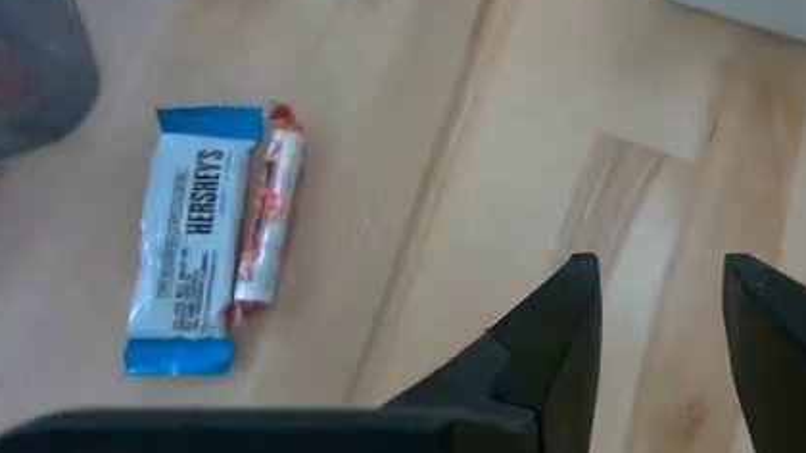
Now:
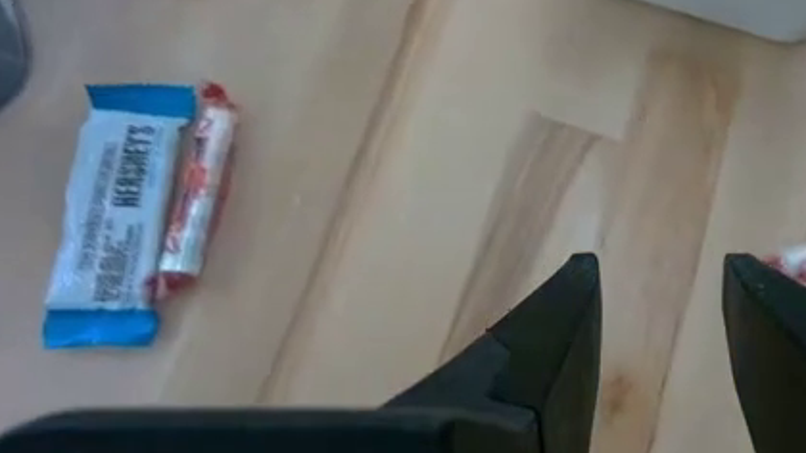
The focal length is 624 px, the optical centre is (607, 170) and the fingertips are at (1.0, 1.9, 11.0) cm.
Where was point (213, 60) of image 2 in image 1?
[279, 77]
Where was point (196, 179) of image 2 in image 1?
[268, 205]
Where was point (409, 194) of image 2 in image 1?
[478, 217]
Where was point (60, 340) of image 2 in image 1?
[141, 369]
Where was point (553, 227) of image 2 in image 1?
[624, 251]
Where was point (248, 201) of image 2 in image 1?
[319, 225]
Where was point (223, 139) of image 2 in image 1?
[292, 162]
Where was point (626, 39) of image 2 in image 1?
[694, 53]
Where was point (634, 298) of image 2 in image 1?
[708, 323]
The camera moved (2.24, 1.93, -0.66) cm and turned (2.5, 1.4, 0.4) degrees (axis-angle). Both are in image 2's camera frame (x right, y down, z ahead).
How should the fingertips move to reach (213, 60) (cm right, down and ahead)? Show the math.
In image 1: (279, 77)
Lens distortion: small
Without the rotation = (279, 77) rotated by (-2.5, -1.4, -0.4) degrees = (261, 106)
Parallax in x = 261 - 213 = 48 px
Pixels from centre = 261 - 607 = -346 px
Depth = (focal length * move right - pixels from centre * move ahead) / parallax = (624 * 2.24 - (-346) * (-0.66)) / 48 = (1397.76 - 228.36) / 48 = 1169.4 / 48 = 24.4 cm
Right of the camera: about -15.6 cm
Down from the camera: about -4.4 cm
From the fingertips = (right, down, depth) - fingertips = (-15.6, -4.4, 24.4) - (1.0, 1.9, 11.0) = (-16.6, -6.3, 13.4) cm
Between the fingers? no
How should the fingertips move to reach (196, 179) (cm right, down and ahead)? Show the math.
In image 1: (268, 205)
Lens distortion: small
Without the rotation = (268, 205) rotated by (-2.5, -1.4, -0.4) degrees = (247, 236)
Parallax in y = 236 - 179 = 57 px
Pixels from centre = 236 - 170 = 66 px
Depth = (focal length * move down - pixels from centre * move ahead) / parallax = (624 * 1.93 - 66 * (-0.66)) / 57 = (1204.32 - (-43.56)) / 57 = 1247.88 / 57 = 21.9 cm
Right of the camera = (x - centre x) * depth / focal length = (196 - 607) * 21.9 / 624 = -14.4 cm
Down from the camera = (y - centre y) * depth / focal length = (179 - 170) * 21.9 / 624 = 0.3 cm
From the fingertips = (right, down, depth) - fingertips = (-14.4, 0.3, 21.9) - (1.0, 1.9, 11.0) = (-15.4, -1.6, 10.9) cm
Between the fingers? no
